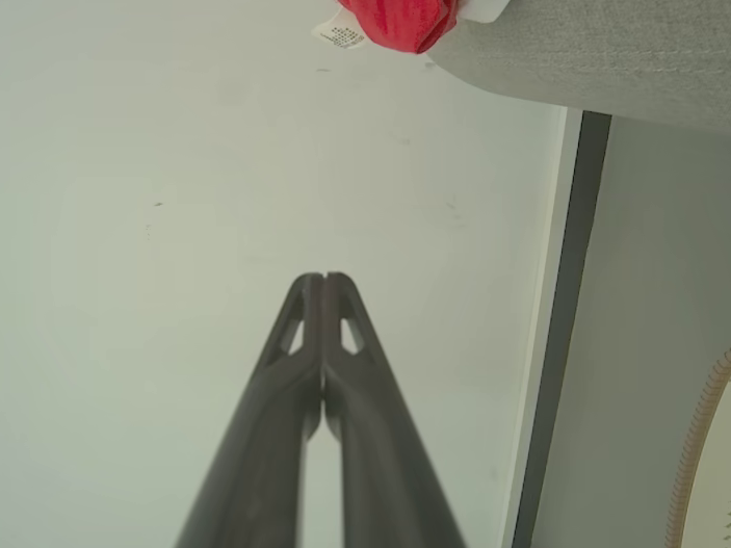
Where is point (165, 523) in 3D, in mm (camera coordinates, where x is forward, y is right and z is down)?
(832, -342, 426)

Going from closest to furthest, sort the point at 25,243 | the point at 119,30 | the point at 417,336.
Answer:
the point at 119,30
the point at 25,243
the point at 417,336

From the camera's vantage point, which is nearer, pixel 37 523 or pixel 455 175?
pixel 455 175

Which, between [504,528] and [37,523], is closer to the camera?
[37,523]

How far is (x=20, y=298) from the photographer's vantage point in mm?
645

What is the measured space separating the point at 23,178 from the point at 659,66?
2.166ft

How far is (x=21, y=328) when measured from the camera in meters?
0.661

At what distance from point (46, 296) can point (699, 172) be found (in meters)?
0.809

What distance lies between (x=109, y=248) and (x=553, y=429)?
752 mm

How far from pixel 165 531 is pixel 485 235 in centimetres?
72.4

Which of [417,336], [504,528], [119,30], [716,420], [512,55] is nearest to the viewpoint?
[512,55]

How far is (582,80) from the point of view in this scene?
255 millimetres

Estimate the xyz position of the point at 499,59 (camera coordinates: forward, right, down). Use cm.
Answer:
(31.7, 8.3, -13.4)

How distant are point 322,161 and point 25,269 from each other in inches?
16.28

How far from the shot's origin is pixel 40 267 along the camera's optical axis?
2.077 ft

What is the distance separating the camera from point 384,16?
237mm

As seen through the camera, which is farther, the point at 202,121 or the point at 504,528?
the point at 504,528

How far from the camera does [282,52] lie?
58.0 cm

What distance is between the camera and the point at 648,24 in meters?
0.186

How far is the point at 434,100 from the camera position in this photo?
2.073 feet

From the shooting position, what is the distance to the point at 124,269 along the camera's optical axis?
0.652 metres

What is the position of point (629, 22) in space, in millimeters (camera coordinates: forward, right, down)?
(194, 100, -96)

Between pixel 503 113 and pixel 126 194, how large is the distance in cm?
48.9
